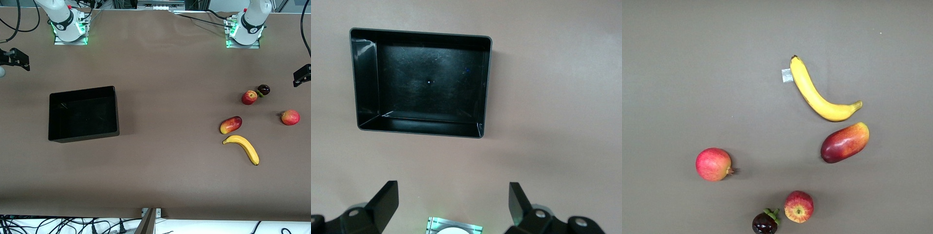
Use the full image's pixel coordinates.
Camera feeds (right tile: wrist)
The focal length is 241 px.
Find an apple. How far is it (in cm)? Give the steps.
Position in the image: (799, 207)
Edges: (792, 220), (805, 192)
Apparent size = sqrt((805 - 792)**2 + (220 - 192)**2) = 31 px
True size ~ 7.1 cm
Depth = focal length * true size / apparent size = 241 * 7.1 / 31 = 55.2 cm
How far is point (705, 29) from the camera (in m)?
0.543
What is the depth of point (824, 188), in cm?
59.6
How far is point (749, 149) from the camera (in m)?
0.586
